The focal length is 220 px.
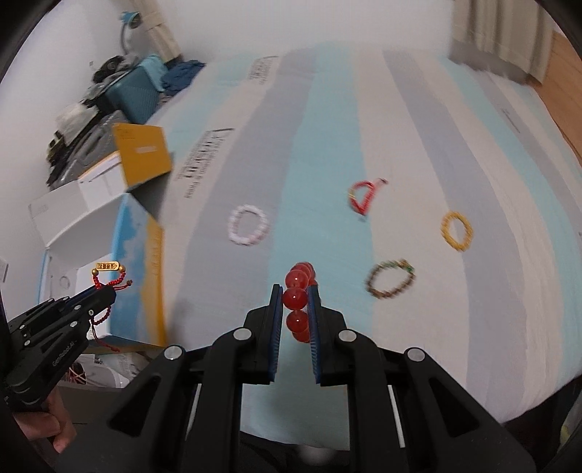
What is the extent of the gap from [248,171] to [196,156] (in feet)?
0.61

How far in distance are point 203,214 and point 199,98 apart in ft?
2.20

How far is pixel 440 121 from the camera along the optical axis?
46.5cm

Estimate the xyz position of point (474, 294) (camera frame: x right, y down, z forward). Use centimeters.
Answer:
(26.5, 8.5, 24.7)

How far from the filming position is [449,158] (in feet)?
1.27

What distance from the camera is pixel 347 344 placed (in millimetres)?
70

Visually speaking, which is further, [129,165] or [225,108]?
[225,108]

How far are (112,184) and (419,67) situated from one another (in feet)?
3.93

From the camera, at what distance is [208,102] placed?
68.5 centimetres

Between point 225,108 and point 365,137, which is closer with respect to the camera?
point 365,137

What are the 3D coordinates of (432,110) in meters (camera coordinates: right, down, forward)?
(0.401, -0.375, 0.495)

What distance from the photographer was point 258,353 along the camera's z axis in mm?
69

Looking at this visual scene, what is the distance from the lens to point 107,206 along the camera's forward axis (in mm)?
288

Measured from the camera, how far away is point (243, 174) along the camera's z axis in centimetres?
43.0

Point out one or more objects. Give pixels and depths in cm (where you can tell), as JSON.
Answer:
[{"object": "yellow bracelet", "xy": [457, 230]}, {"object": "white bead bracelet", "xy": [249, 225]}, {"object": "brown-green bracelet", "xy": [391, 278]}, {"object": "striped bedsheet", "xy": [327, 127], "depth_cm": 48.4}, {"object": "red bead bracelet", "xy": [297, 297]}]

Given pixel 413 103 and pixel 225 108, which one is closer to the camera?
pixel 413 103

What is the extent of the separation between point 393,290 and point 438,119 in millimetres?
521

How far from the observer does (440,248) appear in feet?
0.96
